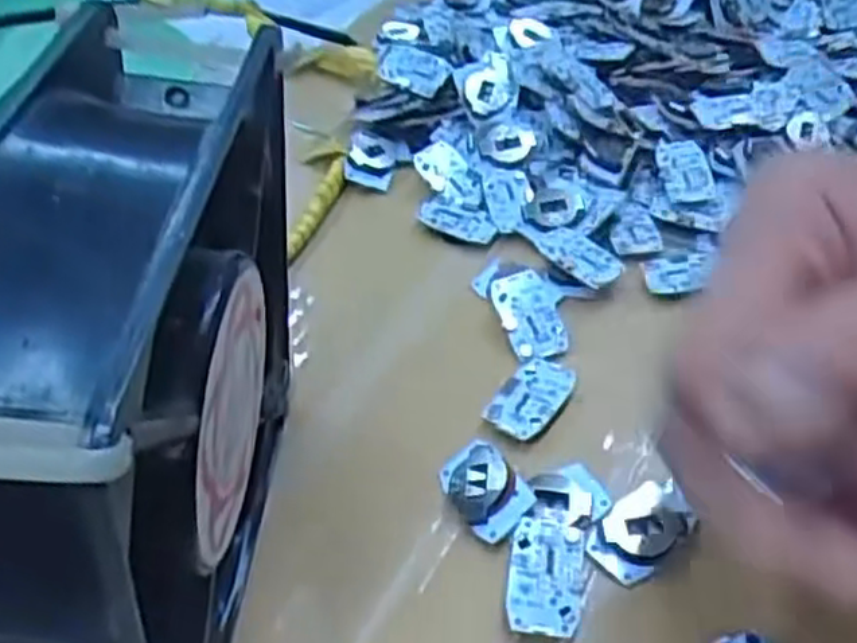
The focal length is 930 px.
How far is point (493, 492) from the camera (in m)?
0.245
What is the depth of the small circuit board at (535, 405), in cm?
27.4
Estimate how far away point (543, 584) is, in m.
0.226
